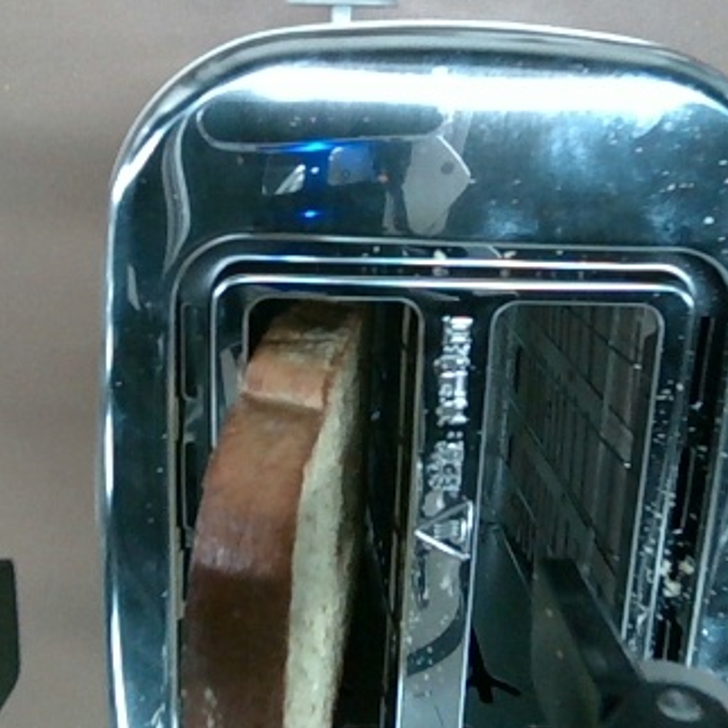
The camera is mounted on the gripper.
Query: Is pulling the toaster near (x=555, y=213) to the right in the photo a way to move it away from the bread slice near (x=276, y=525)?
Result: yes
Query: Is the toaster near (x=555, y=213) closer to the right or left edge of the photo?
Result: right
